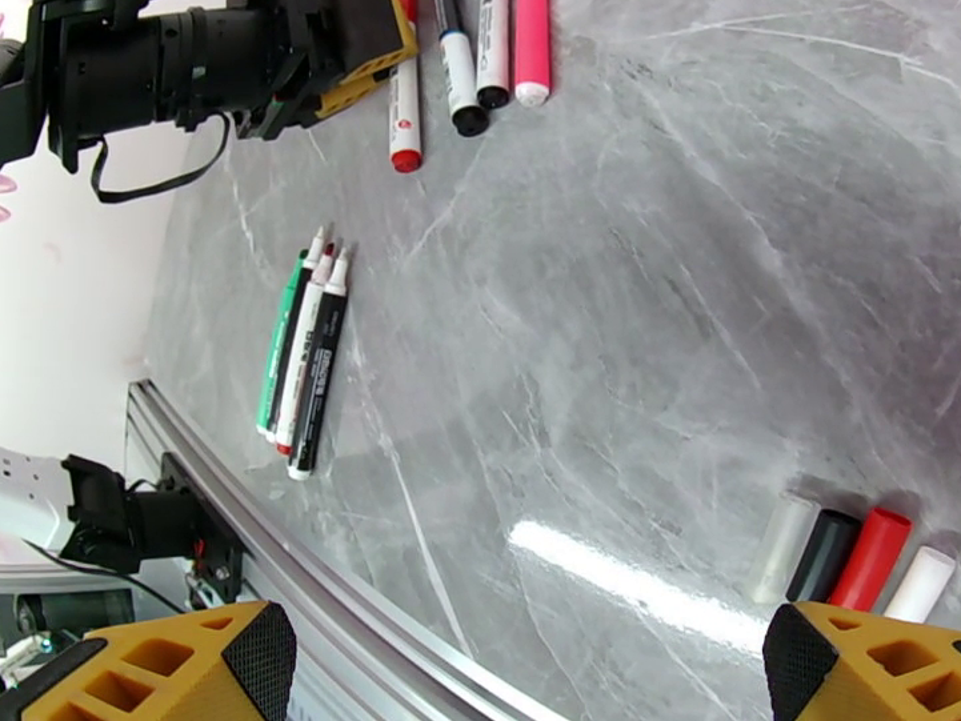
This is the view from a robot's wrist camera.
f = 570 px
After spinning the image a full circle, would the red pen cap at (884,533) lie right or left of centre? Right.
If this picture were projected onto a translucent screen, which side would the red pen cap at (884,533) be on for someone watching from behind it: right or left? Left.
